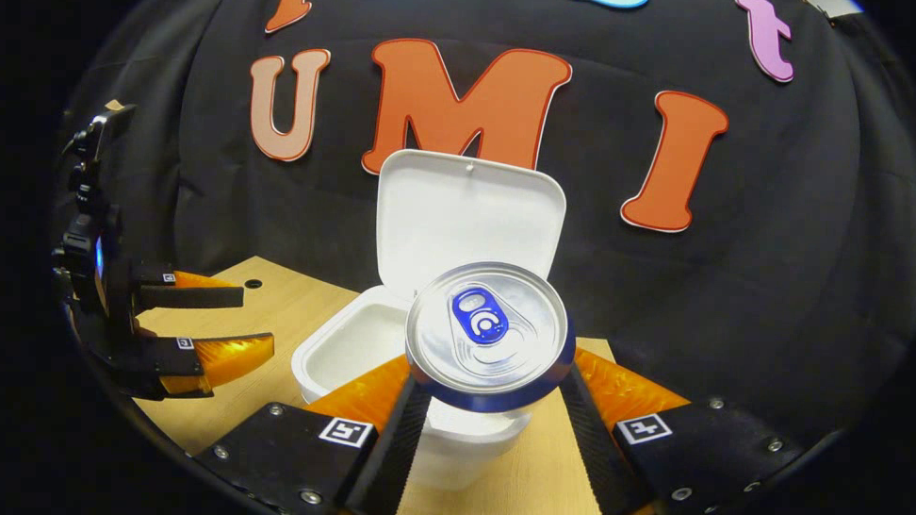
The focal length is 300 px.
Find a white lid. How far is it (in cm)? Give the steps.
Pixel: (469, 209)
Opposite edges: (377, 219), (557, 242)
Span in pixels = √((557 - 377)² + (242 - 219)²) = 181 px
Actual span ≈ 19.3 cm
Distance from the camera = focal length · actual span / span in pixels = 300 · 19.3 / 181 = 32.0 cm
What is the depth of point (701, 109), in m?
0.397
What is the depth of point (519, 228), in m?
0.294
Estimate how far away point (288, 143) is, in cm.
56.0
